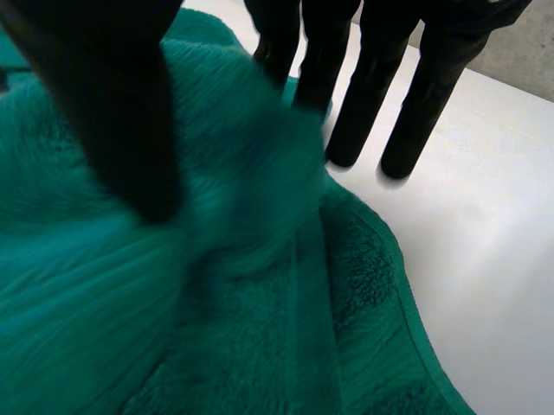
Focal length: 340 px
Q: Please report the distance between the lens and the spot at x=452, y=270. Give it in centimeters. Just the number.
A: 19
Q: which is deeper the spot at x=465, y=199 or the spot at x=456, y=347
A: spot at x=465, y=199
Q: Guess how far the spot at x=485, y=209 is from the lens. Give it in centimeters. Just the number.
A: 23
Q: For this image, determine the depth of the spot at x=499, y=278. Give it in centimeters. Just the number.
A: 19
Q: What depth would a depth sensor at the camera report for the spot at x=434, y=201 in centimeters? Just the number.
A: 23
